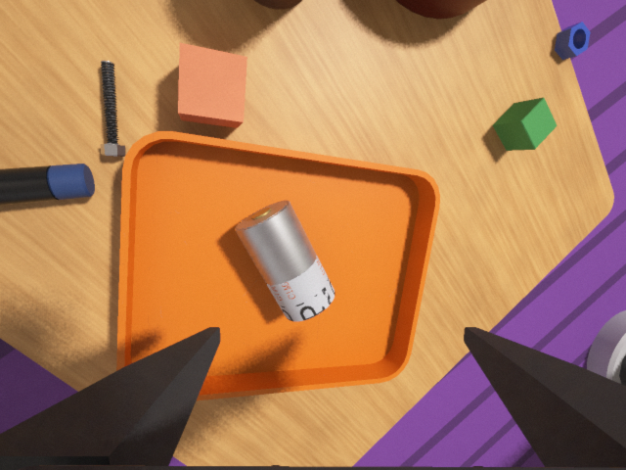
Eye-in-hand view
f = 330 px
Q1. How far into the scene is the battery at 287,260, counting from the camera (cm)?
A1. 17.1 cm

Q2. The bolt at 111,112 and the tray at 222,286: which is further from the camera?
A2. the tray

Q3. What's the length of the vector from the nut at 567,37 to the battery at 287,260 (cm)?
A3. 25.2 cm

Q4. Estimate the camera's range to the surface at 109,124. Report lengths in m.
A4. 0.159 m

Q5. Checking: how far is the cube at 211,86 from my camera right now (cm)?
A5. 15.0 cm

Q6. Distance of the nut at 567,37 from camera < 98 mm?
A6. no

